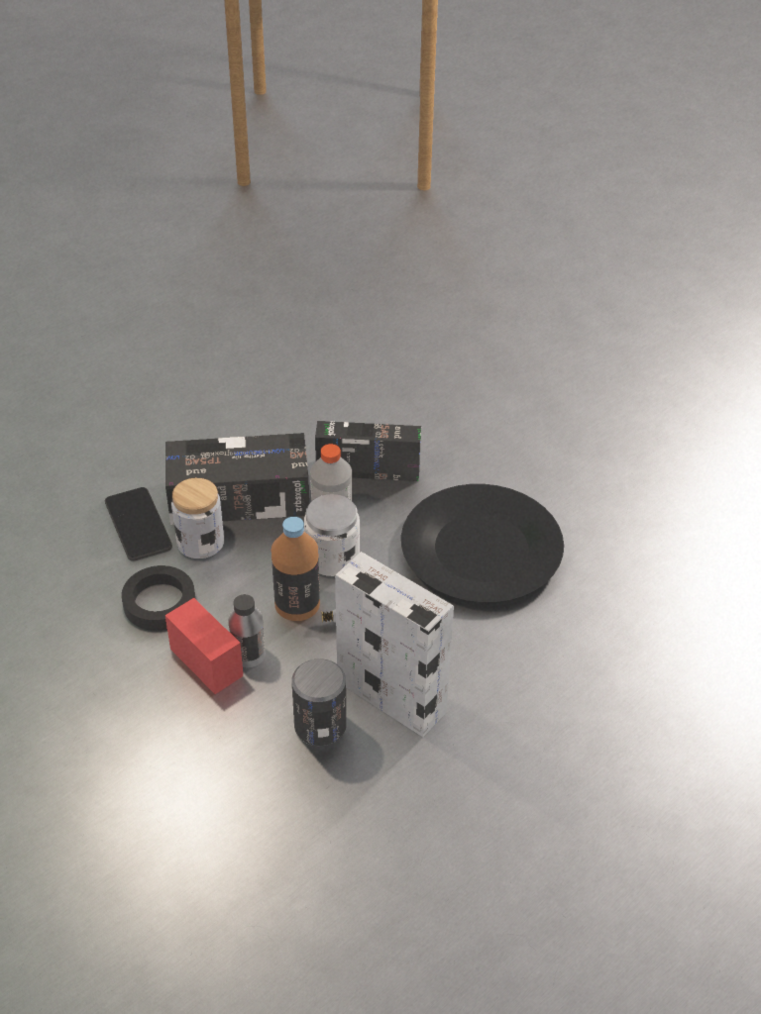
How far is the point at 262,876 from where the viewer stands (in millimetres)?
1855

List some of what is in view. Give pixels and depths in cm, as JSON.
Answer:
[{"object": "can", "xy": [319, 702], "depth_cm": 192.5}, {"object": "plate", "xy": [482, 543], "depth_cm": 227.4}]

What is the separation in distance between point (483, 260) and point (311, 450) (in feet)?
2.093

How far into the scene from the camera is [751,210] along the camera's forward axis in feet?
9.693

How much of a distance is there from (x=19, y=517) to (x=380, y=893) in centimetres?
89.2

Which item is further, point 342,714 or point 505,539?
point 505,539

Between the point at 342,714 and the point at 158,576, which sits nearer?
the point at 342,714

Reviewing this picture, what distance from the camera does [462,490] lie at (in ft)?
7.674

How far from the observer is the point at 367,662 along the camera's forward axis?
1.994m

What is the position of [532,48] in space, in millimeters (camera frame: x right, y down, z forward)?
(366, -1107, 3438)

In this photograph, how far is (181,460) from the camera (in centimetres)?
228.0

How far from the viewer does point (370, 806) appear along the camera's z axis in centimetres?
193.2

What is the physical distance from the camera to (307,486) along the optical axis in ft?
7.456

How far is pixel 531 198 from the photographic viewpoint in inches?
117.26

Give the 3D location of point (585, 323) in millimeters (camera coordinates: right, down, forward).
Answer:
(385, -346, 2683)

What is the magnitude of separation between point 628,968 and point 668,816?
23.4 centimetres

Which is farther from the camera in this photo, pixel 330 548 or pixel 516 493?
pixel 516 493

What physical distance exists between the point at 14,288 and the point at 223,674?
1.071 meters
